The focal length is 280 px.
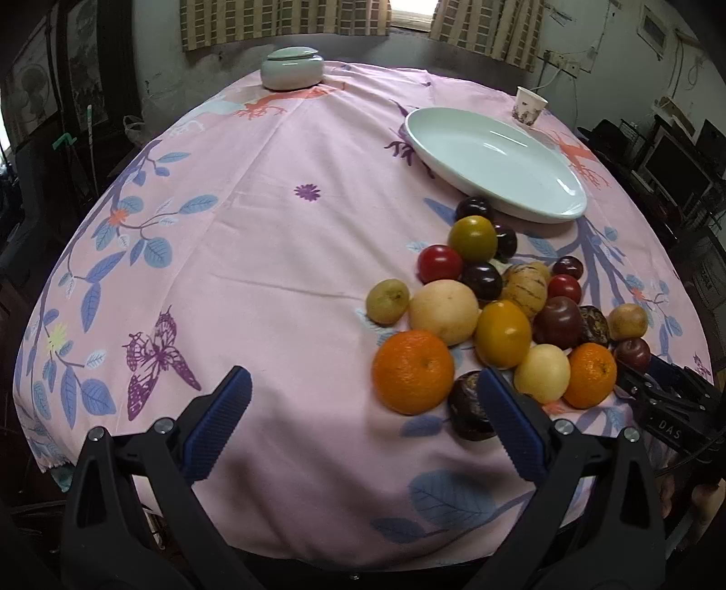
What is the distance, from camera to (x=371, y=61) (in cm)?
90.4

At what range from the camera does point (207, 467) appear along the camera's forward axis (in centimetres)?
6.4

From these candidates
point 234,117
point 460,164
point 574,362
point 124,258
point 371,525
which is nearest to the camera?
point 371,525

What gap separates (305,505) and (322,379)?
7.2 centimetres

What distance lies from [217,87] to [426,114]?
1.22 metres

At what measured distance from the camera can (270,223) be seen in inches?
8.66

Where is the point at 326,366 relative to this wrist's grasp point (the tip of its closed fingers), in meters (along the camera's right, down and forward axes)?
(-0.021, 0.011, 0.027)

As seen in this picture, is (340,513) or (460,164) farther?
(460,164)

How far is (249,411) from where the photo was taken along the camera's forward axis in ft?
0.43

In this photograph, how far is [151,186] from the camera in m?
0.24

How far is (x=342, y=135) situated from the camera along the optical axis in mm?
326

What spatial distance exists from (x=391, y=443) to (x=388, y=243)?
14.7cm

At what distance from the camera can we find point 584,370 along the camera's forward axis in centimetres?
13.2

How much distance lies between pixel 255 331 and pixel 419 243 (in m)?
0.14

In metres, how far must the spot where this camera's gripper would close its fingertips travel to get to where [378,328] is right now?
0.05

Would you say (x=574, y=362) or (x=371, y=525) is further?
(x=574, y=362)

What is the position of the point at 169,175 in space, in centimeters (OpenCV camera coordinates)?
(-22.6, -13.1, 24.9)

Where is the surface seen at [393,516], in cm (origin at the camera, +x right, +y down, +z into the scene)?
(1.4, 10.9, 10.0)

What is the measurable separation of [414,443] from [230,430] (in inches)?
3.57

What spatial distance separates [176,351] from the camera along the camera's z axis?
0.14 meters

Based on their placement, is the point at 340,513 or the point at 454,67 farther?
the point at 454,67

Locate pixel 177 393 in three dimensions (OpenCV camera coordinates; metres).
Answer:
(-0.108, 0.061, 0.128)

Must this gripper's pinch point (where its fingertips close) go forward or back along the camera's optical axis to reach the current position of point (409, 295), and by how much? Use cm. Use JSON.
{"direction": "forward", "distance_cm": 4.2}

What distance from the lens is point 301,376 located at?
0.15 meters

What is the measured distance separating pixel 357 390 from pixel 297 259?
104mm

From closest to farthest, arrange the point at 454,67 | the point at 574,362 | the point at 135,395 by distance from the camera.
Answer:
the point at 135,395 < the point at 574,362 < the point at 454,67

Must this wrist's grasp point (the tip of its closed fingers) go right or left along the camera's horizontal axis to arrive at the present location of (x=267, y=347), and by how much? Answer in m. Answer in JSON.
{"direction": "left", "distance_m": 0.057}
